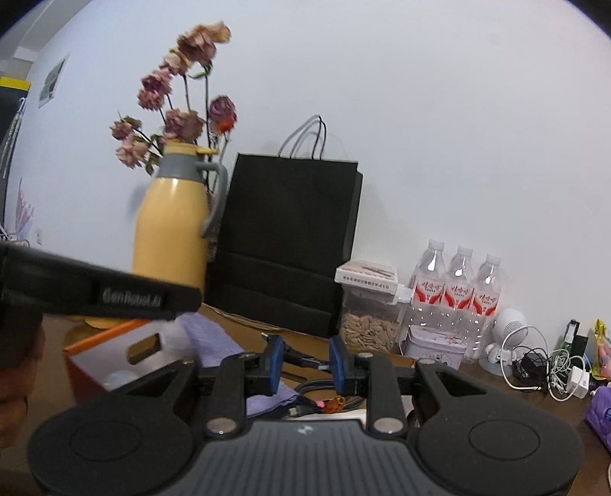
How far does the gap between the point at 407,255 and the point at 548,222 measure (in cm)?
35.0

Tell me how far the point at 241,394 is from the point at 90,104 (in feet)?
4.719

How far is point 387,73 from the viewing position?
1.651 ft

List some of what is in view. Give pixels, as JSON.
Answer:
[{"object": "dark cable plug", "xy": [306, 359]}]

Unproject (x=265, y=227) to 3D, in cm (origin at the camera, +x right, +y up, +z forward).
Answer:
(-7.6, 8.8, 51.8)

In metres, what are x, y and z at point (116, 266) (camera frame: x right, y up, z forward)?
(-0.642, 0.028, 0.808)

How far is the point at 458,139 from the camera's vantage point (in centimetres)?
48.6

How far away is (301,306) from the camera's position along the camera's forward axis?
50.2cm

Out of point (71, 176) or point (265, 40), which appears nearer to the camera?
point (265, 40)

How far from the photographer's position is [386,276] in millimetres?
440

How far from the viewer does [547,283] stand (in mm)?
460

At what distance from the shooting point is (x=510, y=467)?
0.112 ft

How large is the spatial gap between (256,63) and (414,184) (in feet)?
1.678

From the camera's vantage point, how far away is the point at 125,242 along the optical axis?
2.566 ft

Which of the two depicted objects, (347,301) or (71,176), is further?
(71,176)

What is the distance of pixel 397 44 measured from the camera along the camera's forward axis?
0.481m

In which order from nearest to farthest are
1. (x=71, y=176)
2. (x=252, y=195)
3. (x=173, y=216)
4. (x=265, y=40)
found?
(x=173, y=216) → (x=252, y=195) → (x=265, y=40) → (x=71, y=176)

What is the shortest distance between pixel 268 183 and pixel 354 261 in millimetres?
222
